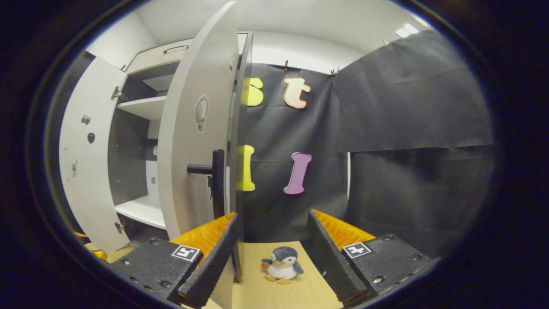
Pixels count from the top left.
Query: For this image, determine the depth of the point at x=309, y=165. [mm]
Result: The point at x=309, y=165 sits about 891 mm away.
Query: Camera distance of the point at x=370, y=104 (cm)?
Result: It's roughly 62.8 cm from the lens.
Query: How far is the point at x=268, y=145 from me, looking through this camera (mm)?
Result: The point at x=268, y=145 sits about 862 mm away.
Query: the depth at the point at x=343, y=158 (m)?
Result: It's roughly 0.904 m from the lens.
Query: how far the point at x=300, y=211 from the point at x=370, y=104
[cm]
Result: My estimate is 83.5 cm.
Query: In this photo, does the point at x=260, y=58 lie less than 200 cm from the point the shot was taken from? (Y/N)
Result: Y
